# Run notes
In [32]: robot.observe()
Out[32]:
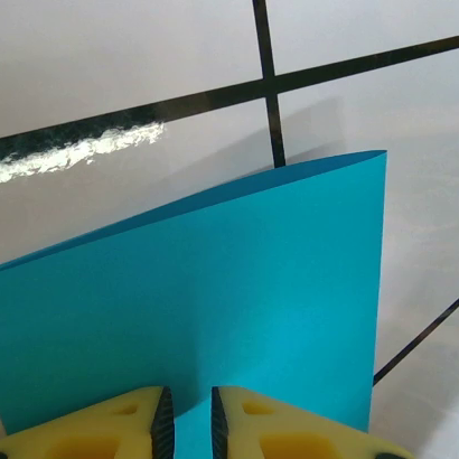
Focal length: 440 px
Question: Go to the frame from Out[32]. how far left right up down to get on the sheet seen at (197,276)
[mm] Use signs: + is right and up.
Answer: [1, 28]

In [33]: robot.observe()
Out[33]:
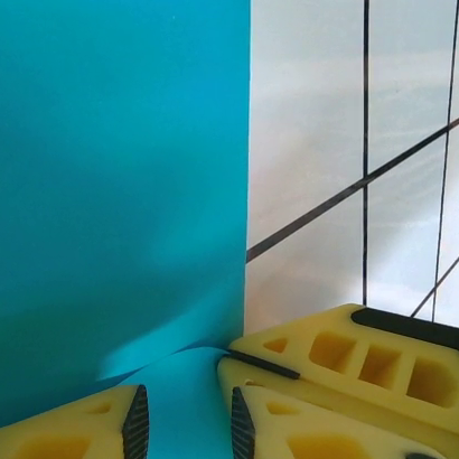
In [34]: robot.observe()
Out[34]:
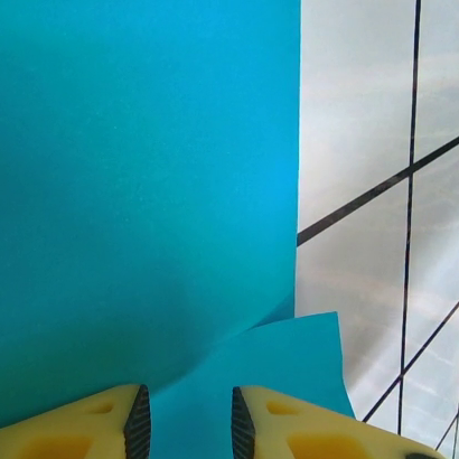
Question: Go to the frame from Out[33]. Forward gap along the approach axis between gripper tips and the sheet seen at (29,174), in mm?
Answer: 7

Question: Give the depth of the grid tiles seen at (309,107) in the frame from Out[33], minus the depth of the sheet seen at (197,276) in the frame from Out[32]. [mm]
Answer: 54

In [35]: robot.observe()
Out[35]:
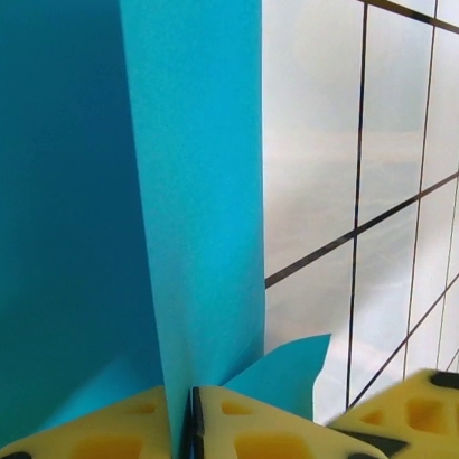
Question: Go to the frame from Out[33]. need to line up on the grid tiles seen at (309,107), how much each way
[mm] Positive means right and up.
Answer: [38, 49]

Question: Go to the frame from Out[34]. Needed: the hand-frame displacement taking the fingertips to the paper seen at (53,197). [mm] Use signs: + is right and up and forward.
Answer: [-23, 46, 1]

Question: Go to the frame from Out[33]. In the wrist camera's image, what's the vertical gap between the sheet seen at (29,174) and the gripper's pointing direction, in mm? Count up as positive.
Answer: 48

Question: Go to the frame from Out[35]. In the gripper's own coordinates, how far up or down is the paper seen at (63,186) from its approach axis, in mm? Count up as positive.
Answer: 44

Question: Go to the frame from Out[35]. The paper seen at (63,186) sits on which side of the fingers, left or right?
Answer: left

